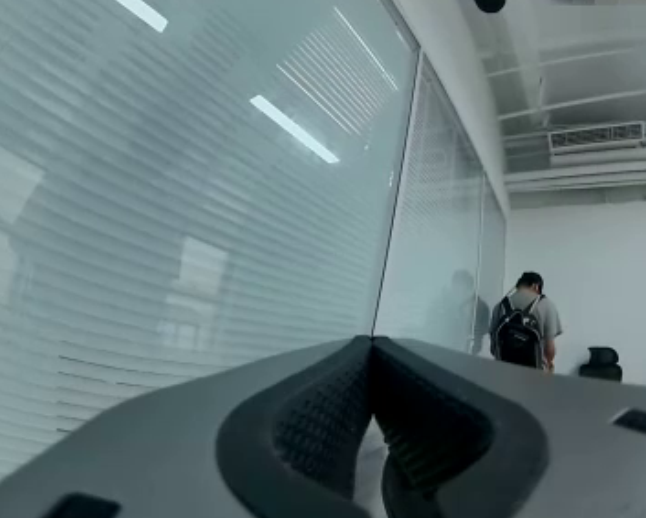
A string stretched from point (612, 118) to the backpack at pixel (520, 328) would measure 2.166 m.
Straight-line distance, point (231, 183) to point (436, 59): 1.141 m.
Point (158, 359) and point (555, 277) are 2.704 m apart.
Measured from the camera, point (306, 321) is 0.595 m away.
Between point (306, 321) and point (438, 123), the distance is 0.972 m.
